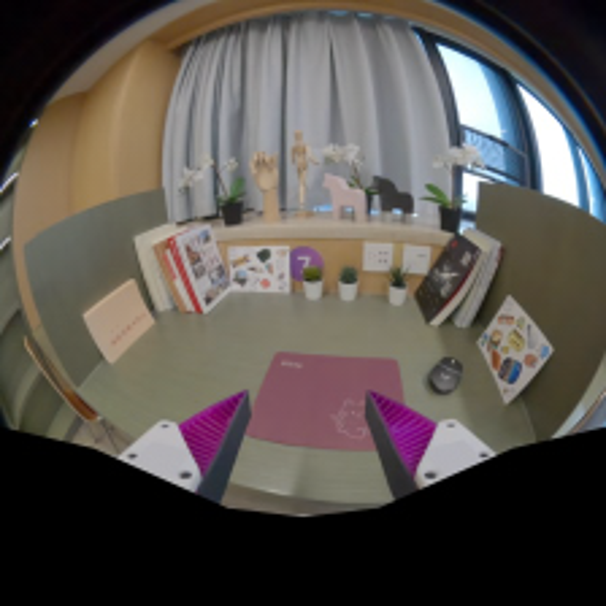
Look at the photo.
Is the spot at (225, 174) in front of the spot at (282, 480), as seen from the camera? Answer yes or no.
Answer:
No.
How far back from the lens is the spot at (228, 217)?
Answer:
760 millimeters.
What's the camera depth reading for the spot at (212, 436)?
Answer:
97 millimeters.
Tell me if the spot at (355, 198) is beyond 1000 millimeters from the camera. Answer yes or no.
Answer:
No.
What distance is there between the spot at (228, 217) and the spot at (355, 198)?
Answer:
431 millimeters.
What's the distance between the spot at (225, 174) and the spot at (312, 296)?
Answer:
718 millimeters.
How far back from the lens is the spot at (312, 296)?
Answer:
711 millimeters.
